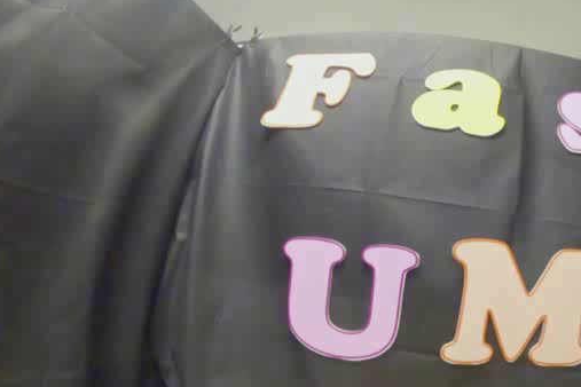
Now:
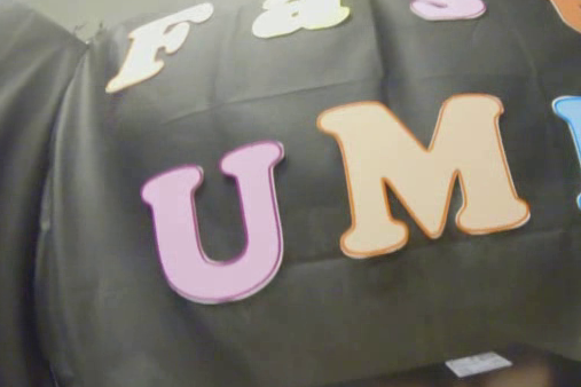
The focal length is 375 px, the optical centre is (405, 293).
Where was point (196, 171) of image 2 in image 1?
[340, 249]
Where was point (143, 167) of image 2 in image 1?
[289, 221]
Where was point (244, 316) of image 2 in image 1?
[345, 373]
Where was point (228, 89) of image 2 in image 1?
[381, 176]
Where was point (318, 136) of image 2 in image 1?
[449, 259]
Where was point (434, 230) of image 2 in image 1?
[511, 357]
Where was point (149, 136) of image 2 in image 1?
[299, 193]
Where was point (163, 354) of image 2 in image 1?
[267, 382]
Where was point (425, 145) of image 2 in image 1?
[528, 290]
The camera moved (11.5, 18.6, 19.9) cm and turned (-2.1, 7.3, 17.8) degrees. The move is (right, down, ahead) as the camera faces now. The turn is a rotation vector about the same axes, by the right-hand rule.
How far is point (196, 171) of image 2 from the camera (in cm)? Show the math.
Match in image 1: (340, 249)
Lens distortion: too large to triangulate
Depth ~ 58.7 cm
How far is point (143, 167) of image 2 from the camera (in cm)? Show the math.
Match in image 1: (289, 221)
Lens distortion: too large to triangulate
Depth ~ 57.6 cm
